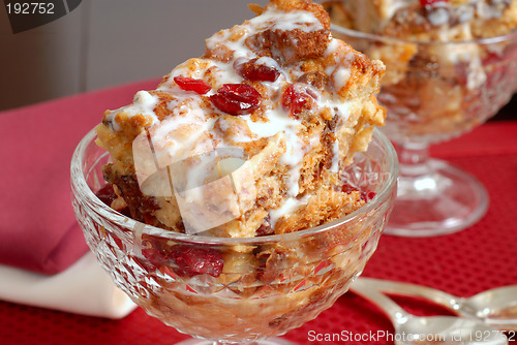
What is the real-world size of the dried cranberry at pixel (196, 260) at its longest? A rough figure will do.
0.02m
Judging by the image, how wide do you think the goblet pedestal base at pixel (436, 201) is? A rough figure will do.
0.05m
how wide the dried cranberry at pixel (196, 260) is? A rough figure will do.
0.01m
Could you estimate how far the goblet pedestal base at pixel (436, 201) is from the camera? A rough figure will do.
0.58m
